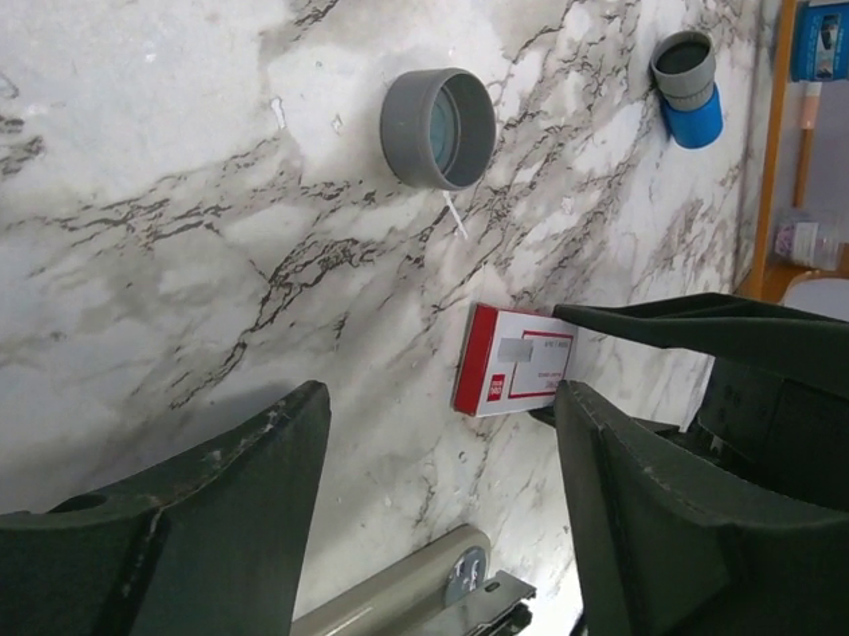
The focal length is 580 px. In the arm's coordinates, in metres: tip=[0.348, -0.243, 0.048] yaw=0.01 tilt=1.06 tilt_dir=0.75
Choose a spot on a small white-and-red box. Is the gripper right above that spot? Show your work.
Small white-and-red box: at (520, 344)
Spot straight below the gripper: (355, 369)
Error right in the picture ~ 0.076 m
Error up in the picture ~ -0.009 m, after correcting for the viewing angle (in raw pixels, the point is above the landing spot)
Picture right, in the arm's axes = (cos(yaw), sin(yaw)) = (cos(0.01), sin(0.01)) = (1.000, 0.010)
Picture up, in the arm's axes = (-sin(yaw), cos(yaw)) = (-0.010, 1.000)
Move = error right * picture right + error up * picture up = 0.076 * (1.000, 0.010) + (-0.009) * (-0.010, 1.000) = (0.076, -0.008) m
Goal = tip + move = (0.348, -0.243) + (0.076, -0.008) = (0.424, -0.251) m
Length of the move = sqrt(0.076**2 + (-0.008)**2) = 0.076 m
Lined up (within 0.02 m)? 0.076 >= 0.02, so no
